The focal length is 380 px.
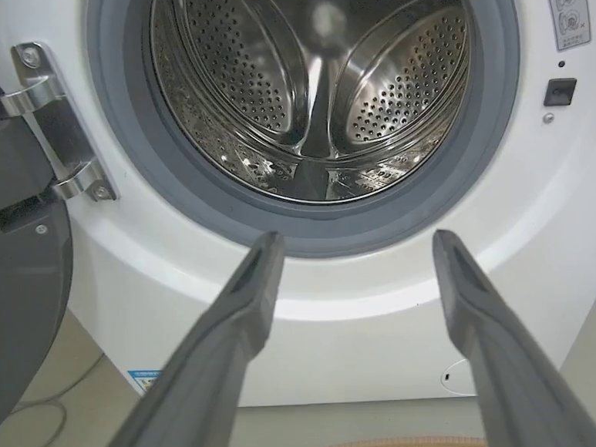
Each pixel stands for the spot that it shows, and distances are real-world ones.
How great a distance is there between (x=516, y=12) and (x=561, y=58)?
0.053 m

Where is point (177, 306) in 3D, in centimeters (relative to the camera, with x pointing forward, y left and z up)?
(45.8, 13.4, -9.4)

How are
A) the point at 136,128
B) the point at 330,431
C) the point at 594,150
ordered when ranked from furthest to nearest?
1. the point at 330,431
2. the point at 136,128
3. the point at 594,150

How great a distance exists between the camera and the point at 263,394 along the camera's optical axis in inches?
22.55

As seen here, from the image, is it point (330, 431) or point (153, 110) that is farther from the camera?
point (330, 431)

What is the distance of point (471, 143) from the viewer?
0.314 meters

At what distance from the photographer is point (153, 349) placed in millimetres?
517

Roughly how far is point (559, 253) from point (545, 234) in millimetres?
34

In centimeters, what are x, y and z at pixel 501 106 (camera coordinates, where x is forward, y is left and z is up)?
(28.6, -16.6, 9.7)

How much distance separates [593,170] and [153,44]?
1.332 ft

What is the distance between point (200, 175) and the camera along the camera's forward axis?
0.427m

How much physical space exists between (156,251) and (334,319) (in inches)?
8.23

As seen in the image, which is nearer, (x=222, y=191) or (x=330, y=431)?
(x=222, y=191)

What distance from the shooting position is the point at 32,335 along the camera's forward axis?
0.372 m

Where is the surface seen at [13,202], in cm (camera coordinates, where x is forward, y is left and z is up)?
(32.3, 21.5, 1.6)

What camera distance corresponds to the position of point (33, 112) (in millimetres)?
346

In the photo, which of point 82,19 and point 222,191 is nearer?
point 82,19

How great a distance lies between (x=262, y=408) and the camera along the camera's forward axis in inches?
24.51

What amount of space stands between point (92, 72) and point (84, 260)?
0.197m

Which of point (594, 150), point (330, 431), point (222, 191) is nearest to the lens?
point (594, 150)

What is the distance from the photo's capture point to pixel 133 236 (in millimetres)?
426

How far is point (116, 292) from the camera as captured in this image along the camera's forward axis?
1.493 ft

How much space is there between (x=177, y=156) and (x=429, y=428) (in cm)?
50.5
